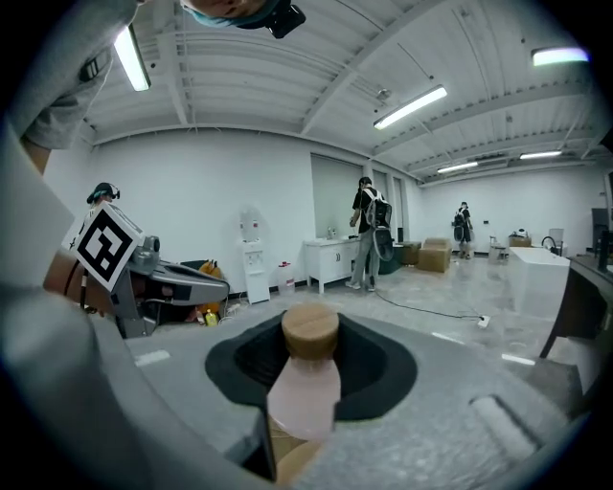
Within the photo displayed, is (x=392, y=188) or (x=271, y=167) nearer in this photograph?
(x=271, y=167)

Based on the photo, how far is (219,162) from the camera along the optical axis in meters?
1.88

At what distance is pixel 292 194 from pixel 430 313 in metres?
2.65

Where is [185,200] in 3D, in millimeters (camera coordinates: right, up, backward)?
(-1850, 565, -1680)

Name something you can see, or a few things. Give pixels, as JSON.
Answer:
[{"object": "pink bottle", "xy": [305, 401]}, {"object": "round wooden cap", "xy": [309, 331]}]

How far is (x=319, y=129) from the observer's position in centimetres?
243.1

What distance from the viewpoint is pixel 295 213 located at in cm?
248.4

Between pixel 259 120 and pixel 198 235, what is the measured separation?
2.08 meters

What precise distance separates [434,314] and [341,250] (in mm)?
1593

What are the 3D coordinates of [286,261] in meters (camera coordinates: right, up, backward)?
(-0.416, -0.392, -2.417)

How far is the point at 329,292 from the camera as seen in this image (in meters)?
2.22

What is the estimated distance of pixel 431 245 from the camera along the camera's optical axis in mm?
2858

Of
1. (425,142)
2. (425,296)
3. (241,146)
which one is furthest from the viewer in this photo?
(425,142)

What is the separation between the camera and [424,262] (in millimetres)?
2789

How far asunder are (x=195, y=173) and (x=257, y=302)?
7.092ft

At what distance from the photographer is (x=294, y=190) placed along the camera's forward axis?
246.6cm

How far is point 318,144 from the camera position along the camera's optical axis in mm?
2698

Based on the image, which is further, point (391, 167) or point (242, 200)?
point (391, 167)
